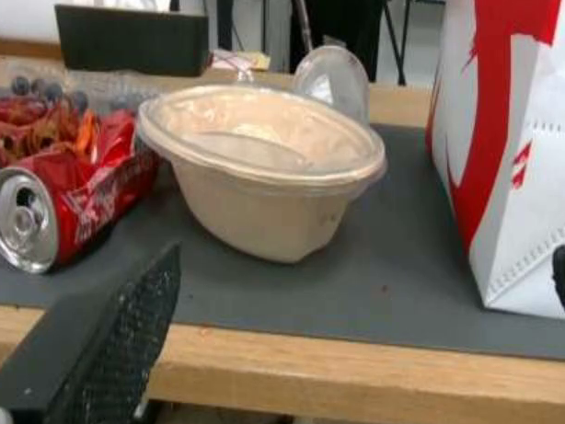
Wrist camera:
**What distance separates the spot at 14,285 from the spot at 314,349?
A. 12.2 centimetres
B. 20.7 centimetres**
B

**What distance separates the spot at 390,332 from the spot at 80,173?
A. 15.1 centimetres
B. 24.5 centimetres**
B

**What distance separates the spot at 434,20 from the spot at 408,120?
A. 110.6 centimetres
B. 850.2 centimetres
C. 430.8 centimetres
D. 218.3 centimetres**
D

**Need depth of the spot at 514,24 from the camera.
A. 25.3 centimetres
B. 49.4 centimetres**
A

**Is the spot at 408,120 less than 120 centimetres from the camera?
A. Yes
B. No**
A

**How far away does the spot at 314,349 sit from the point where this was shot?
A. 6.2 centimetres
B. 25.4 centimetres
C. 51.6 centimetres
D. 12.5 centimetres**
B

